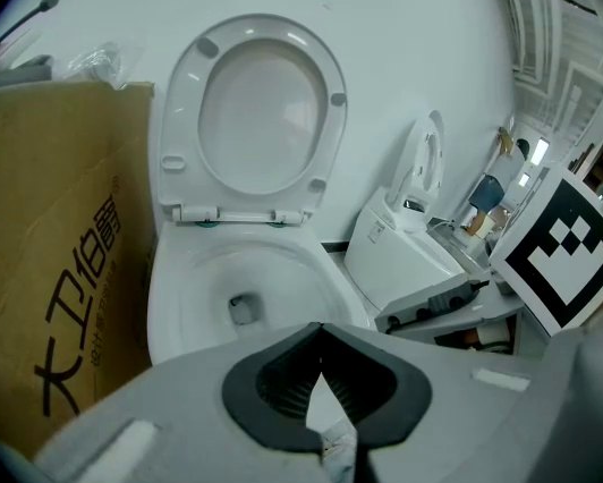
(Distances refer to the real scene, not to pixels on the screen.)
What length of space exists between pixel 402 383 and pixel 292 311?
40.3 centimetres

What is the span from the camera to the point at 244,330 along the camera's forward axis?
1.402ft

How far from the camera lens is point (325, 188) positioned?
41.0cm

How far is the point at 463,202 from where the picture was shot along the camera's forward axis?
1784mm

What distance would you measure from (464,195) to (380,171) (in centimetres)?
192.8

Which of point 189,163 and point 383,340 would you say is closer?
point 383,340

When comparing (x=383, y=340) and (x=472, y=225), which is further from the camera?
(x=472, y=225)

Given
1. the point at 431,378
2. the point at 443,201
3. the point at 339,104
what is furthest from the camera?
the point at 443,201

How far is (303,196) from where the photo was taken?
40.3cm

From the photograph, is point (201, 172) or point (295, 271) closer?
point (201, 172)

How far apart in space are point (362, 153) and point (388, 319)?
2.477ft

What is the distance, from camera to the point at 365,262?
0.860 m

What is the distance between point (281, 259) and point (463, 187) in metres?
2.327

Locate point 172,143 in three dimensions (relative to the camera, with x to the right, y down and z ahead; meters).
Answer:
(-0.214, -0.159, 0.225)

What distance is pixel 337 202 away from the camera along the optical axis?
83.7 centimetres

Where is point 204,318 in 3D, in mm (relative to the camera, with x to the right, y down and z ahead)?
(-202, 157, 316)

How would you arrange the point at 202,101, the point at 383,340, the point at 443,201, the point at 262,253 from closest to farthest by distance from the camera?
1. the point at 383,340
2. the point at 202,101
3. the point at 262,253
4. the point at 443,201

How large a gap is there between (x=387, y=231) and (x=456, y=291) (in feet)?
2.223

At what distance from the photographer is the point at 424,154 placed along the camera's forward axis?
0.619 metres

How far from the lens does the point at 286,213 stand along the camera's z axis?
1.345ft

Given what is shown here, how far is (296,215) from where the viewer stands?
0.424 metres

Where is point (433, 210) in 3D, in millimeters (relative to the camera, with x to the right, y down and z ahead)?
(1324, -319, 1420)

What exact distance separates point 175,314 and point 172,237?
0.516ft
